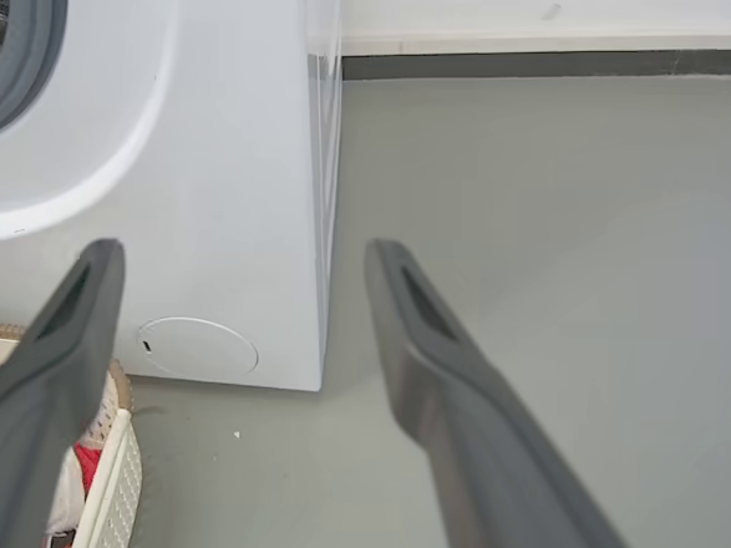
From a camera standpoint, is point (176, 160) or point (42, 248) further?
point (42, 248)

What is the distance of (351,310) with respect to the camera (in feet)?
2.339

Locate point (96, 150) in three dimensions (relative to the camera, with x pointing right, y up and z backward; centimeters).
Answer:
(-18.8, 8.7, -39.9)

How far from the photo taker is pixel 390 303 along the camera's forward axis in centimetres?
10.2

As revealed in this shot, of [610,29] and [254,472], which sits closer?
[254,472]

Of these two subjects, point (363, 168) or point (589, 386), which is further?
point (363, 168)

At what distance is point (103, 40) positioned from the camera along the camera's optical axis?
0.336 m

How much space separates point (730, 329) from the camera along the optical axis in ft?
2.344

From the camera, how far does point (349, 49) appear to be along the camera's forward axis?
0.972 metres

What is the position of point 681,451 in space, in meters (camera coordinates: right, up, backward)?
(0.278, -0.158, -0.626)

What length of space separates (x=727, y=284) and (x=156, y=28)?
68.0 centimetres

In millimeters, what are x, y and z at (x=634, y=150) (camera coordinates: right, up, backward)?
(357, 171, -902)

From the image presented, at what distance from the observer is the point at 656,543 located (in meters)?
0.570

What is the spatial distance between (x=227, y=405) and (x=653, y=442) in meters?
0.400

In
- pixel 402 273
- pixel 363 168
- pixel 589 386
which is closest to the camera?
pixel 402 273

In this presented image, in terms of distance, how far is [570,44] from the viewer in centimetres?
96.5

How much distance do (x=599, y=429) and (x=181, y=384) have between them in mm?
410

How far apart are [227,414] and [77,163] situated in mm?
316

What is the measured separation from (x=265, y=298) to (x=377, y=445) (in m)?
0.205

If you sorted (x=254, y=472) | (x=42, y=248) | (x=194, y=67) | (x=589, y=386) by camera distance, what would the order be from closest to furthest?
(x=194, y=67)
(x=42, y=248)
(x=254, y=472)
(x=589, y=386)

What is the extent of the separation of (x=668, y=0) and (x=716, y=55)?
0.124 meters

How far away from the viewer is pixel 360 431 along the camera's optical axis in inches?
24.44

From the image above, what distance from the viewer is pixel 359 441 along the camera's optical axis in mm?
614
